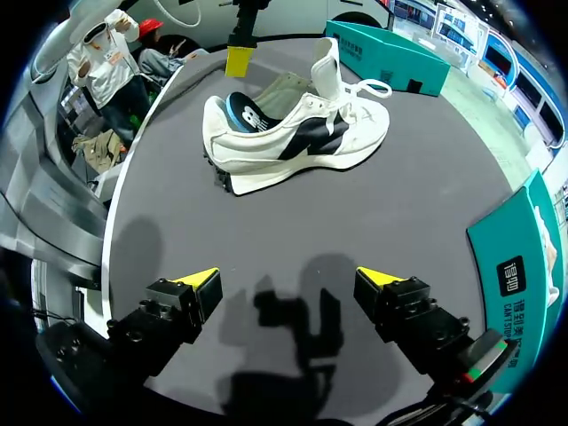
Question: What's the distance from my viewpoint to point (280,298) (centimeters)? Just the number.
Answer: 19.0

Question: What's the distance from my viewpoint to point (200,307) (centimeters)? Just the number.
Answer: 7.5

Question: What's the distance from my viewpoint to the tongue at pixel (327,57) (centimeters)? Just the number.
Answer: 13.7

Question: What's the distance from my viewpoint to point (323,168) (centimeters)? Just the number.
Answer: 26.8

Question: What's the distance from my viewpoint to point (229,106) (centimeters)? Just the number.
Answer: 17.3

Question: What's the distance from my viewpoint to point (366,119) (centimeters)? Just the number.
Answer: 23.2

